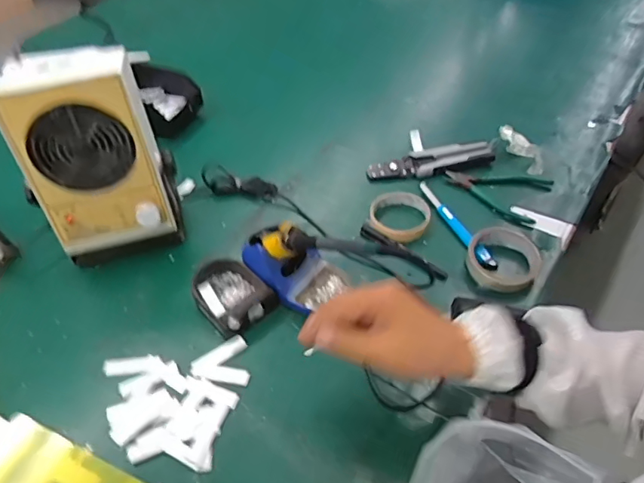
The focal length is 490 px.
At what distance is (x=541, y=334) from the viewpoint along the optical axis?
43.5cm

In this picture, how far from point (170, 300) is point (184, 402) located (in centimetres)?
14.6

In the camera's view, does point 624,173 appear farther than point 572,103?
Yes

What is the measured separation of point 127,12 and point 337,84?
51.6 centimetres

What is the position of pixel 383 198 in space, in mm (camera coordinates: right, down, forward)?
(89, -62, 716)

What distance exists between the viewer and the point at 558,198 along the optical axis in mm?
713

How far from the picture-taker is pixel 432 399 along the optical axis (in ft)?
1.688

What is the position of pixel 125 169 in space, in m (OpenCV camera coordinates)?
(-0.233, -0.085, 0.587)

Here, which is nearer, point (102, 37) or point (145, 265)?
point (145, 265)

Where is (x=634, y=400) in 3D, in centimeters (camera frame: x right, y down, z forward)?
(25.7, 13.0, 40.7)

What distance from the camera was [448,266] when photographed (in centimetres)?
64.4

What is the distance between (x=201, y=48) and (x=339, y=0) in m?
0.348

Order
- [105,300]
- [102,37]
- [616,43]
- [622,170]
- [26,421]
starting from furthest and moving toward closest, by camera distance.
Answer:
[622,170] → [102,37] → [616,43] → [105,300] → [26,421]

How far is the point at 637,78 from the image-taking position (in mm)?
893

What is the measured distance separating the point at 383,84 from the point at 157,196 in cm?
73.2

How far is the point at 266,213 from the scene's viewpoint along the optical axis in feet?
2.348

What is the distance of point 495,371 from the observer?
40.0 cm

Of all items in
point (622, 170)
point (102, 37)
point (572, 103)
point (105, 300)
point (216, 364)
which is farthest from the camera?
point (622, 170)

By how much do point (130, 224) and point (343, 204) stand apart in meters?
0.298

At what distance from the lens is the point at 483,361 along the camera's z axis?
15.81 inches

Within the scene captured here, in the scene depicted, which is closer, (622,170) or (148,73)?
(148,73)

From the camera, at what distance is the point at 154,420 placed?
20.45 inches

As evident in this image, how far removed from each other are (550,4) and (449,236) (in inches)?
32.42
